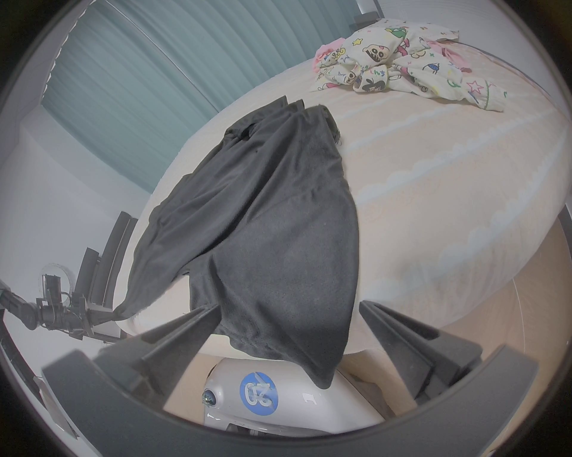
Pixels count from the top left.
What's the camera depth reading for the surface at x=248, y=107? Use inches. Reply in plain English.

Maybe 20.3 in.

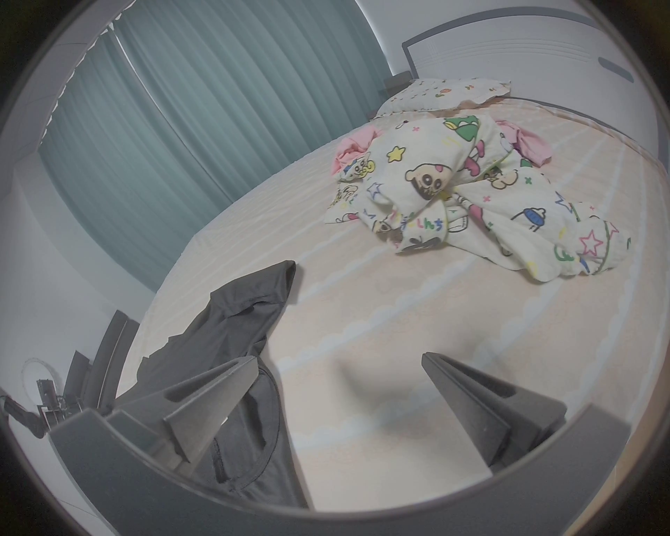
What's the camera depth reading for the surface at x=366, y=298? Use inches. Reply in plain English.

Maybe 7.2 in.

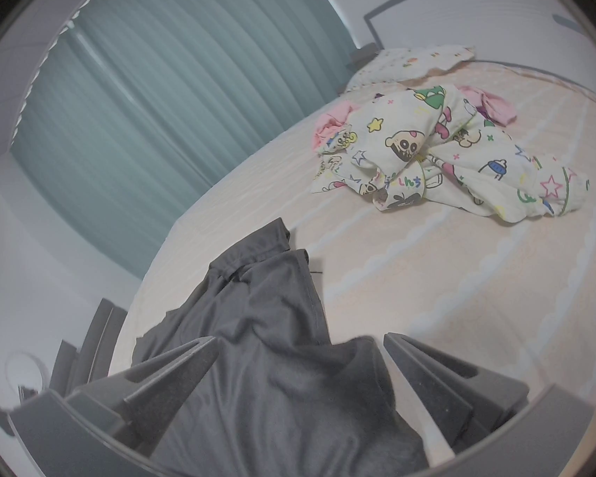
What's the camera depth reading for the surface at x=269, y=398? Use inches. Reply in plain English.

Maybe 5.3 in.

